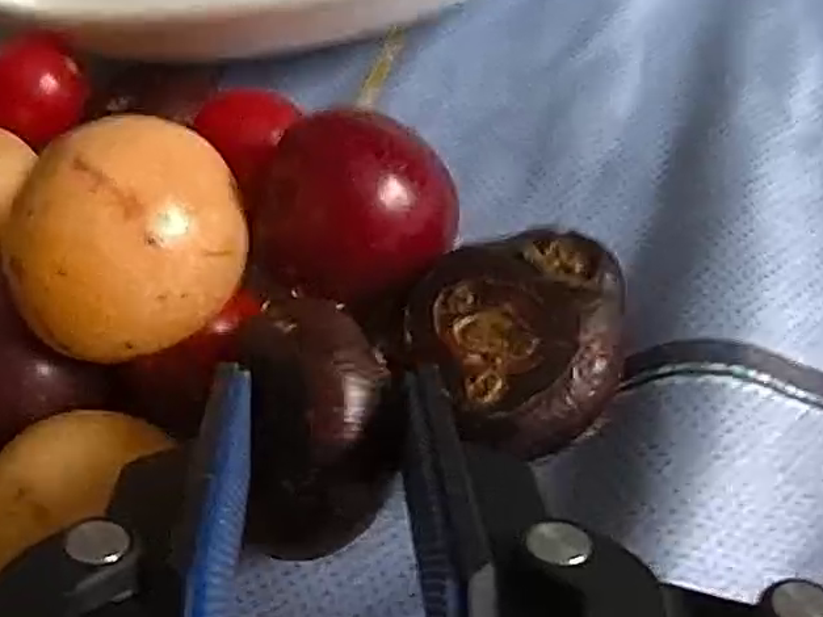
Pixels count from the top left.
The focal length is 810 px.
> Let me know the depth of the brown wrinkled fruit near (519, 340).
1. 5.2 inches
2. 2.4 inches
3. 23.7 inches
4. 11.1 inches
1
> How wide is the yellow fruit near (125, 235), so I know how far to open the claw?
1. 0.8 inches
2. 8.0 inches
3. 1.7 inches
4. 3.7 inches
3
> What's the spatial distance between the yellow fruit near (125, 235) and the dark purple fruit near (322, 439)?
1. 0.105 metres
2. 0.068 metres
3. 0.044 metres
3
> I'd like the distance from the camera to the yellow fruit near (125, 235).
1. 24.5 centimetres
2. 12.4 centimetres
2
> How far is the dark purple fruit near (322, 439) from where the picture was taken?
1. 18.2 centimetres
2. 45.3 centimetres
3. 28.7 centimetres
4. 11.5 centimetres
4
